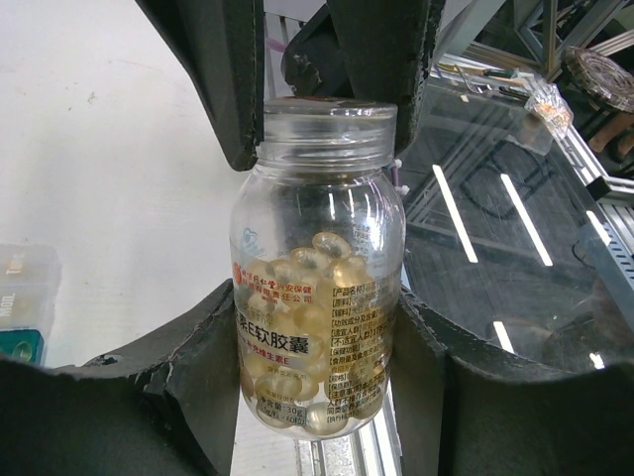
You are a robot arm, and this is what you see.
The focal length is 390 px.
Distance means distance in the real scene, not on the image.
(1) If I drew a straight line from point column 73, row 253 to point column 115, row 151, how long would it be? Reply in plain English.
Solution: About 0.107 metres.
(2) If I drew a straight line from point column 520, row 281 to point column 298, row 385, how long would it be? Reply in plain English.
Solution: About 0.390 metres.
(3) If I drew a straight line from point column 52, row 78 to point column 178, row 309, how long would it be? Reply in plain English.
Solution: About 0.264 metres.
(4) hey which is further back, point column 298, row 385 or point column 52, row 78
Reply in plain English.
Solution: Point column 52, row 78, I'd say.
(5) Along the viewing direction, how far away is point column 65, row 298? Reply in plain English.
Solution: It's about 0.260 metres away.
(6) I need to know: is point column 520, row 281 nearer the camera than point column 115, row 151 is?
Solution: no
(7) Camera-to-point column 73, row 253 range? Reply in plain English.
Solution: Roughly 0.279 metres.
